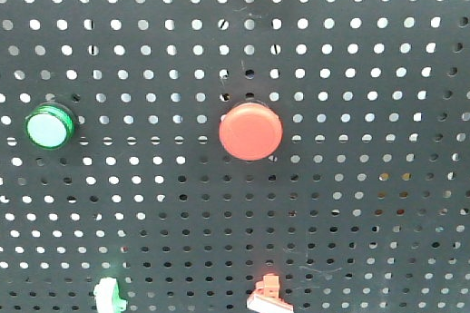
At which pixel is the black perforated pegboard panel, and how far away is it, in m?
(155, 141), 0.299 m
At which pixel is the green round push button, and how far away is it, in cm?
(48, 126), 28.1 cm
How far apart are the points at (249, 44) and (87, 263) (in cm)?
21.6
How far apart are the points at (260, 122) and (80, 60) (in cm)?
11.8
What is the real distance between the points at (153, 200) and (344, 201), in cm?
13.8
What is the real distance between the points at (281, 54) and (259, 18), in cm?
2.6
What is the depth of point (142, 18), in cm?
26.3
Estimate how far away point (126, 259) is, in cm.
34.6
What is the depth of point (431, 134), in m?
0.30
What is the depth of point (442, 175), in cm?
31.8
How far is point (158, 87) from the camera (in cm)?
28.3
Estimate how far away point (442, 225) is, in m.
0.34
